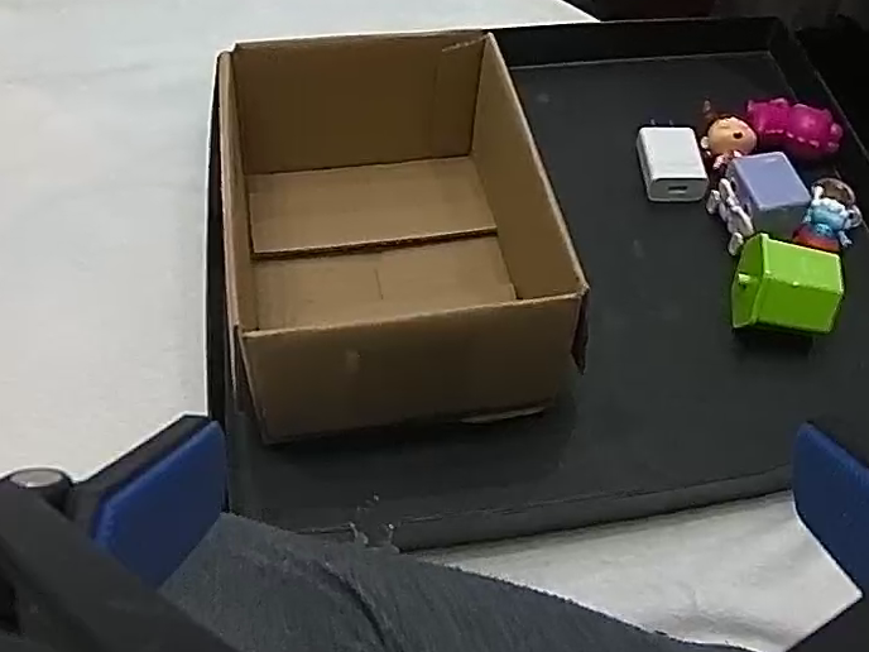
Q1. Looking at the green cube located at (786, 286), how wide is it?
A1. 0.061 m.

Q2. Which is the closer of the two, the black tray located at (681, 411) or the pink toy located at (786, 126)?
A2. The black tray.

